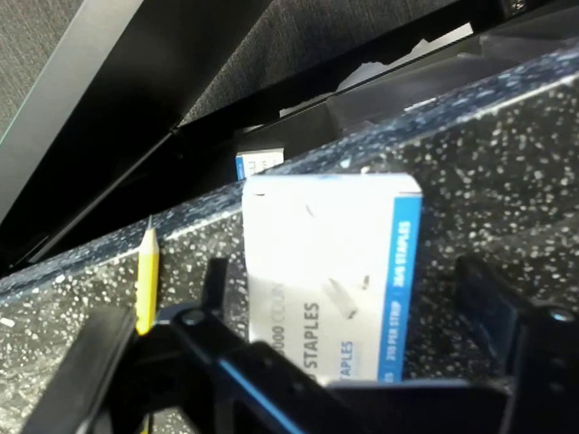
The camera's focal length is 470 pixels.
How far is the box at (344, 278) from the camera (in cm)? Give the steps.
Physical span ≈ 5.6 cm
Opposite edges: (247, 278), (413, 278)
Apparent span = 413 - 247 = 166 px
Distance from the camera = focal length × physical span / apparent span = 470 × 5.6 / 166 = 15.9 cm
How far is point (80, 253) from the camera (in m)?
0.213
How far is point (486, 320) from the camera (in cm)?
15.4
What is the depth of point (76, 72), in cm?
19.8
